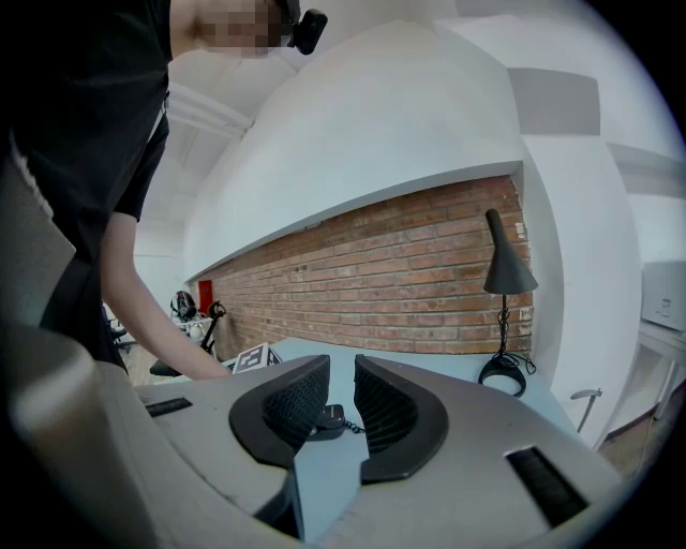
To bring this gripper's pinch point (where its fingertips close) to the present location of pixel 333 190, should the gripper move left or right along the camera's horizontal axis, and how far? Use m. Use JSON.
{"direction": "left", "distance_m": 0.036}

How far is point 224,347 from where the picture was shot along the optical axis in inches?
71.50

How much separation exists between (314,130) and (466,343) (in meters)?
1.241

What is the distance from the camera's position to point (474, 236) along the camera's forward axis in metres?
0.491

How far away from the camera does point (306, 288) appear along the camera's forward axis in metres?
0.921

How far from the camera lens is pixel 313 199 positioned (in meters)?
0.707

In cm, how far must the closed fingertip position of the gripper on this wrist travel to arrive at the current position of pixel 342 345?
76.5

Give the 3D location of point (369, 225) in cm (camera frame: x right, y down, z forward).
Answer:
(11.5, -21.6, 70.9)

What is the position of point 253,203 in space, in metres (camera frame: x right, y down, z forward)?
(-0.642, -0.501, 1.011)

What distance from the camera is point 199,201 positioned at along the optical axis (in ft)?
6.852

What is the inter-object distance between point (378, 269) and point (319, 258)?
33.5cm

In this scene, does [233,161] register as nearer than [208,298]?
Yes

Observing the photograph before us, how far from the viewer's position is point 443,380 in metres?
0.067

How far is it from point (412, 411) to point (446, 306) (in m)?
0.621

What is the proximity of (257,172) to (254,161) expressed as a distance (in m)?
0.165

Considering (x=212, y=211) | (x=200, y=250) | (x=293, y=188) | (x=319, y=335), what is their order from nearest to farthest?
(x=293, y=188), (x=319, y=335), (x=212, y=211), (x=200, y=250)

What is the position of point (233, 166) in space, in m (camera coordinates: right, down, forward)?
(-1.124, -1.087, 1.277)

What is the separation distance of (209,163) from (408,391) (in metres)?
3.109

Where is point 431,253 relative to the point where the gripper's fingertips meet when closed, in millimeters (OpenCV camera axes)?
(345, -130, 472)

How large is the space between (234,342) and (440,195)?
223.5cm

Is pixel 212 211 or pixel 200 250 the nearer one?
pixel 212 211

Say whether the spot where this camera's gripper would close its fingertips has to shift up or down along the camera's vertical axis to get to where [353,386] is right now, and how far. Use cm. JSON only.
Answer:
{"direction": "down", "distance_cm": 31.4}

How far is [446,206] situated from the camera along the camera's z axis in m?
0.537

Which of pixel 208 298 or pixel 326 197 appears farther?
pixel 208 298

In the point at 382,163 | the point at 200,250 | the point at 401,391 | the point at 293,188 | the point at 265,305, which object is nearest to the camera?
the point at 401,391

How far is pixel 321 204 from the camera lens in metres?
0.683

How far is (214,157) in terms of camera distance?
163.4 cm
